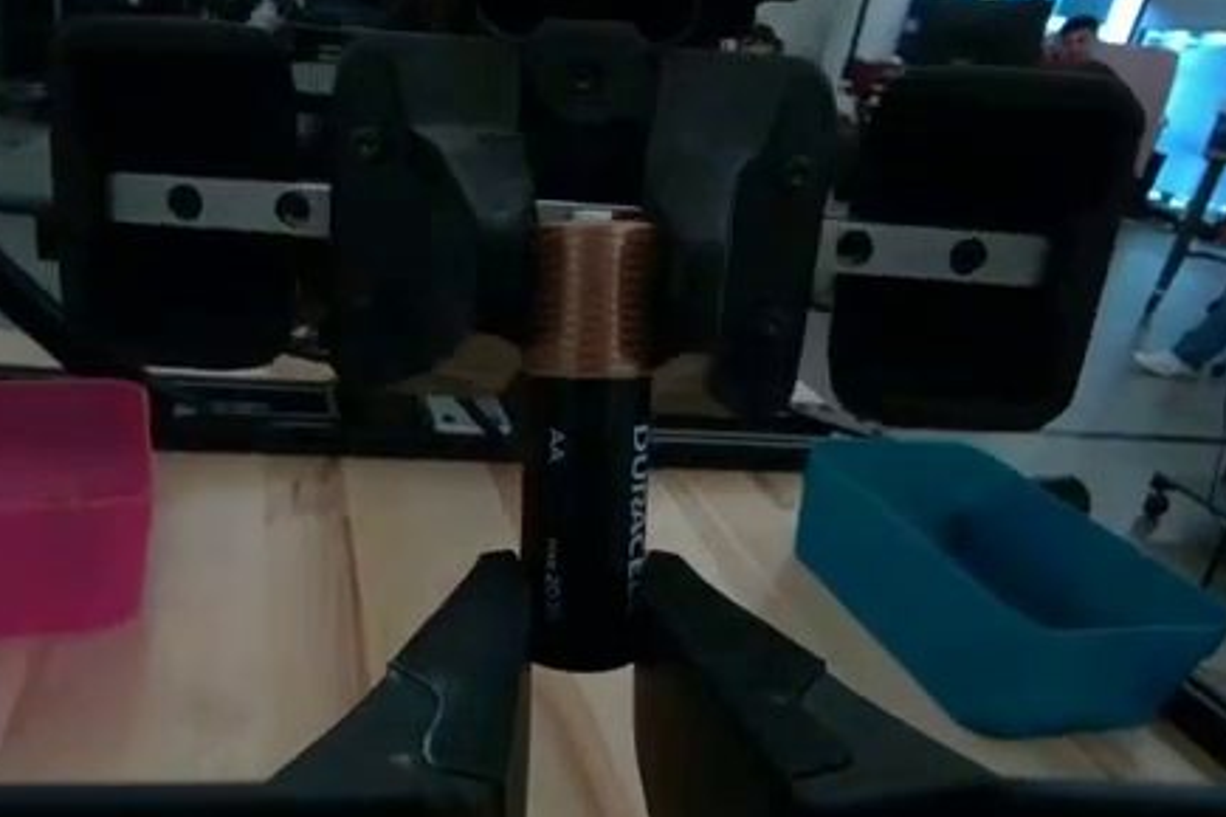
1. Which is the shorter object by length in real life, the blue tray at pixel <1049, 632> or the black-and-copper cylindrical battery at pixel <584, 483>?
The black-and-copper cylindrical battery
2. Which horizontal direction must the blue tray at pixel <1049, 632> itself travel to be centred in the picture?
Left
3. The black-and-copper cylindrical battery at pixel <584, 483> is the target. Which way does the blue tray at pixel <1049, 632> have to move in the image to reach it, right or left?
Left
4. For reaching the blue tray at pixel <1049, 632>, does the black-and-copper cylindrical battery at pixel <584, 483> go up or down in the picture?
Down
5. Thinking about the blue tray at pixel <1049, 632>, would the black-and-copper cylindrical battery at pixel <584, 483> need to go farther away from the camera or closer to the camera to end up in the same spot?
Farther
